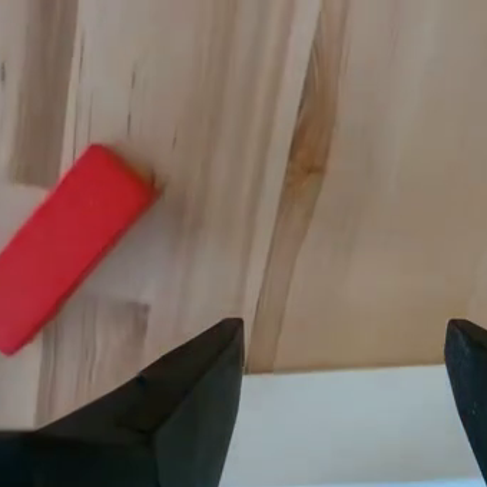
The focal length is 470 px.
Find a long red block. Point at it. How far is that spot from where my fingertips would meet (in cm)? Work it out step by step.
Where the fingertips would meet: at (354, 343), depth ≈ 11.0 cm
Long red block: at (102, 195), depth ≈ 16.9 cm
Ahead = object depth - fingertip depth = 16.9 - 11.0 = 5.9 cm
Right of the fingertips ≈ -8.7 cm
Down from the fingertips ≈ -4.4 cm
Total distance = √(ahead² + right² + down²) = √(5.9² + (-8.7)² + (-4.4)²) = 11.4 cm
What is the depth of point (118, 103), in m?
0.175
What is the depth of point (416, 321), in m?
0.197
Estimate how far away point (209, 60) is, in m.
0.172
